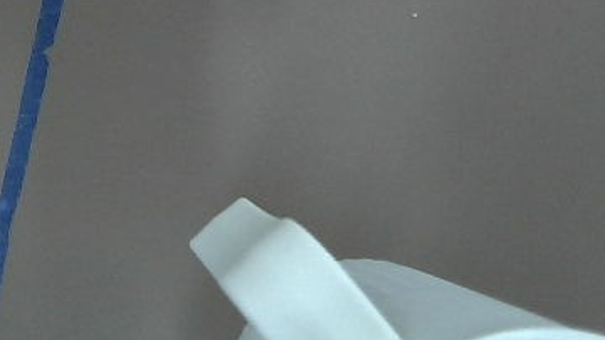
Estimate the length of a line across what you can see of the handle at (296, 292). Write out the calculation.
True span ≈ 2.2 cm
Edges: (255, 329), (335, 260)
Apparent span = √((335 - 255)² + (329 - 260)²) = 106 px
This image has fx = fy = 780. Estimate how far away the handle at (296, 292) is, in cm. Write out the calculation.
Distance = focal length · true span / apparent span = 780 · 2.2 / 106 = 16.2 cm
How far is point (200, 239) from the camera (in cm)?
19.3
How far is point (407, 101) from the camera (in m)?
0.413
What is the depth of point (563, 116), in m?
0.429
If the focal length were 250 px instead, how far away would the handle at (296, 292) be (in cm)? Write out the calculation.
Distance = focal length · true span / apparent span = 250 · 2.2 / 106 = 5.2 cm
